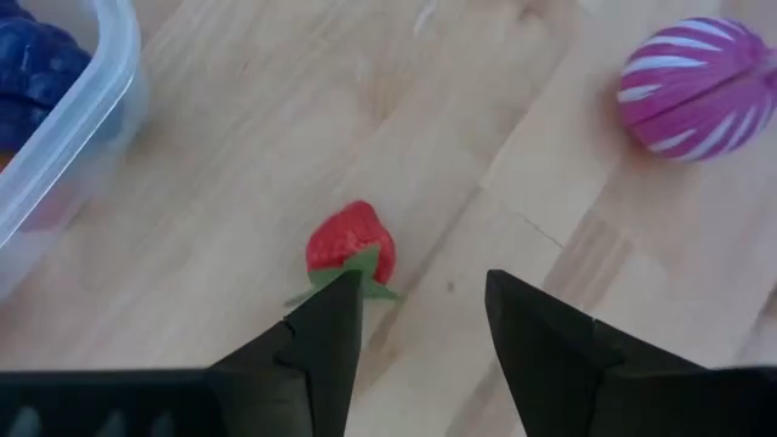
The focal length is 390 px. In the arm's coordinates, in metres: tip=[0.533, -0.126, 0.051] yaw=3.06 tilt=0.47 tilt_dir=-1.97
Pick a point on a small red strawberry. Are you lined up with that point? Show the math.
Small red strawberry: pixel (350, 244)
Spot straight below the gripper: (397, 280)
Error right in the image ≈ -0.020 m
Error up in the image ≈ 0.013 m
Image right, in the arm's axes = (cos(yaw), sin(yaw)) = (cos(3.06), sin(3.06)) = (-0.997, 0.082)
Image up, in the arm's axes = (-sin(yaw), cos(yaw)) = (-0.082, -0.997)
Move = error right × image right + error up × image up = -0.020 × (-0.997, 0.082) + 0.013 × (-0.082, -0.997) = (0.019, -0.015) m
Target = tip + move = (0.533, -0.126) + (0.019, -0.015) = (0.552, -0.141) m
Length of the move = √(0.019² + (-0.015)²) = 0.024 m
Lined up (within 0.02 m)? 0.024 ≥ 0.02, so no
